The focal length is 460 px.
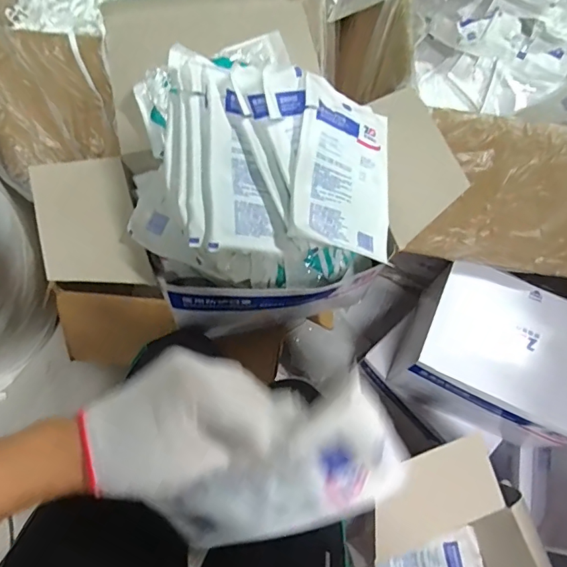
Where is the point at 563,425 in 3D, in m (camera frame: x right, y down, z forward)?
(0.391, 0.199, 0.646)

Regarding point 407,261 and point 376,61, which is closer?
point 376,61

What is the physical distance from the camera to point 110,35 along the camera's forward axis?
22.80 inches

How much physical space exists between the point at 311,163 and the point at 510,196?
0.32m

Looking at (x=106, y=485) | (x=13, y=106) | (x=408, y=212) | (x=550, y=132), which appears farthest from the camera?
(x=13, y=106)

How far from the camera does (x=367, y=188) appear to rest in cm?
50.1

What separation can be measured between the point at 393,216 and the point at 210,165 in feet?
0.70

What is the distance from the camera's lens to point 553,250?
0.66 metres

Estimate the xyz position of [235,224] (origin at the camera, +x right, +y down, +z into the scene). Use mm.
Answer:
(-45, -55, 433)

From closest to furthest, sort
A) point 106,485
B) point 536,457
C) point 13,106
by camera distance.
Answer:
point 106,485, point 13,106, point 536,457

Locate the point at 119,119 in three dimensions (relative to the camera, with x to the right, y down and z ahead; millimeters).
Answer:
(-200, -200, 565)

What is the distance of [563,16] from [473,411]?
60.8 centimetres

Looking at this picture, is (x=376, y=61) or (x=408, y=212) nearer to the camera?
(x=408, y=212)

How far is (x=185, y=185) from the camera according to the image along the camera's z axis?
16.76 inches

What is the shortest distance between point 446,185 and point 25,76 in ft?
1.81

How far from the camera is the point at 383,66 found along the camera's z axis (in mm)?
633

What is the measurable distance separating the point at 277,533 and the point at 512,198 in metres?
0.51

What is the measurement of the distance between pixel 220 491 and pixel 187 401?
0.351ft

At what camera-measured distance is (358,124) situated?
506 mm

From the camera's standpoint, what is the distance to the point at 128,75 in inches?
21.42

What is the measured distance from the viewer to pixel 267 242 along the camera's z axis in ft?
1.48

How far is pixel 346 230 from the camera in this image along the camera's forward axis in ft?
1.55

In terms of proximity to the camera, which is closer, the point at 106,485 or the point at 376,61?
the point at 106,485
